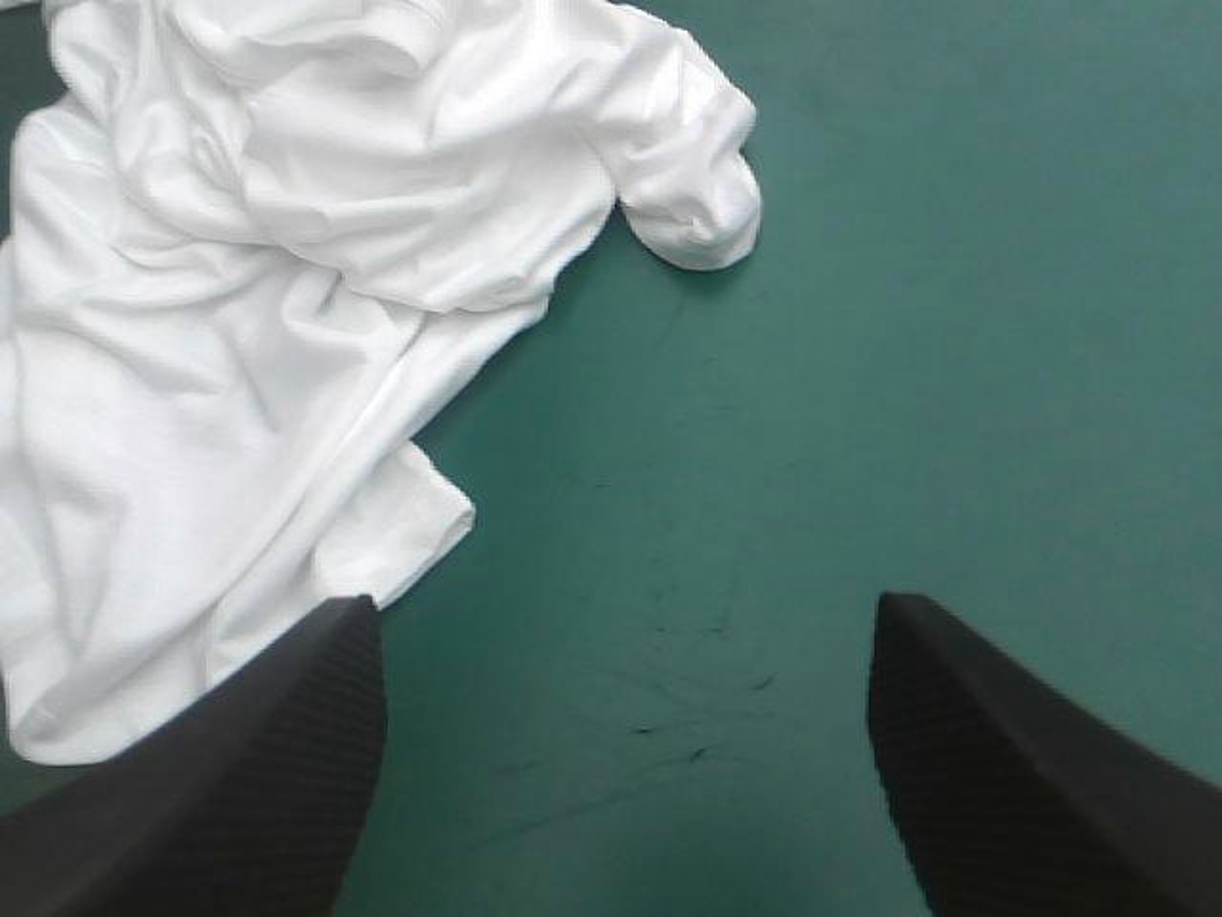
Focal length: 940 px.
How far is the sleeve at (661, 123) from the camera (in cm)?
41.5
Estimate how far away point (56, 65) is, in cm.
47.8
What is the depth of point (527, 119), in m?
0.369
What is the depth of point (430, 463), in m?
0.365
